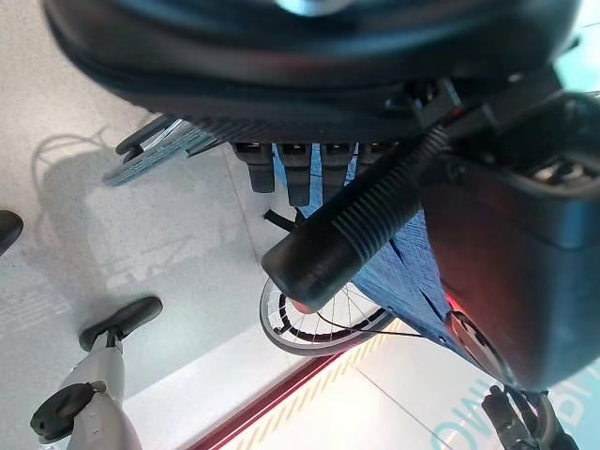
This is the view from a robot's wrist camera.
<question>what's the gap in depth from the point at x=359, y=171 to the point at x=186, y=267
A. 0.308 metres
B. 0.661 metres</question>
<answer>B</answer>
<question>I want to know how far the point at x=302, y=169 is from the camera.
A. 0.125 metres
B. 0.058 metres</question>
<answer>A</answer>
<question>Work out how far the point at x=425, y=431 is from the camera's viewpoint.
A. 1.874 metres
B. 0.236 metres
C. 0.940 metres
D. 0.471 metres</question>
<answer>C</answer>
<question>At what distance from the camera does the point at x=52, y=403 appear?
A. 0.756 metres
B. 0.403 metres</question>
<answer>B</answer>
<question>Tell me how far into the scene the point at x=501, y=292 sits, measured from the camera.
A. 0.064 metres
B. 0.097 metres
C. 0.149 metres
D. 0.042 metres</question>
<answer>A</answer>
